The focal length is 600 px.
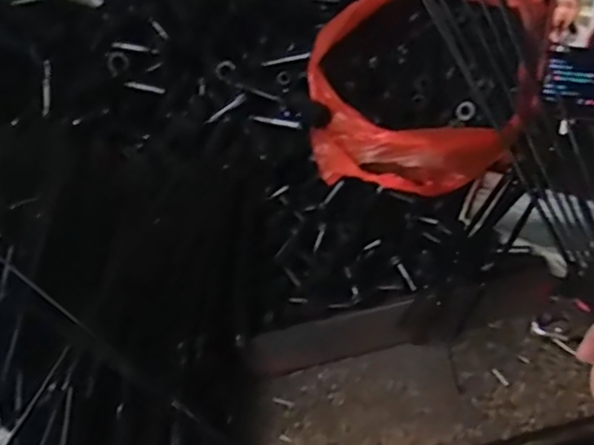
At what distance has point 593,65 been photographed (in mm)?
569

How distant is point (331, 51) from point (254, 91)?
0.100 metres

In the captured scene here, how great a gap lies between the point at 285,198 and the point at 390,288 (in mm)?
137

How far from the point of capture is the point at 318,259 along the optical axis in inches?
22.59

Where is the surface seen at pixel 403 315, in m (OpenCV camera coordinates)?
(0.097, 0.085, 0.538)

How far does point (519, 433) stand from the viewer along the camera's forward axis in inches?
18.44

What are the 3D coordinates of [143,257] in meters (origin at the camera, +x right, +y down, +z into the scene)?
(-0.124, 0.029, 0.496)

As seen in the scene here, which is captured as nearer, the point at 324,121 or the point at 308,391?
the point at 308,391

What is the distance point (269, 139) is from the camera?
0.644 meters

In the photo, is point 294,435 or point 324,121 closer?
point 294,435

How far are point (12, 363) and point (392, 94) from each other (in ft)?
1.451

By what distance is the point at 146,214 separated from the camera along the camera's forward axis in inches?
21.66

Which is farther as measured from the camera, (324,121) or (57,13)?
(57,13)

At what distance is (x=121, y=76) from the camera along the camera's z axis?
2.438 feet

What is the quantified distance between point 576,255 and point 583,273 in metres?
0.024

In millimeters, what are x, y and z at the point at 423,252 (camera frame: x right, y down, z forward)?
(123, 29, 577)

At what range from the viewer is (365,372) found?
1.707ft

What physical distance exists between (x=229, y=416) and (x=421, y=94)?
0.378 m

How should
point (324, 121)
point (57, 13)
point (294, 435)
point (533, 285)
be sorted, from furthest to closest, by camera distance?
point (57, 13) → point (324, 121) → point (533, 285) → point (294, 435)

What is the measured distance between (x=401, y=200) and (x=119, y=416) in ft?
1.077

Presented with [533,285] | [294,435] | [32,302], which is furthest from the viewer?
[533,285]

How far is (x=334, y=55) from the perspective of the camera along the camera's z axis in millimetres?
643

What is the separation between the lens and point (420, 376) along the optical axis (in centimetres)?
50.4
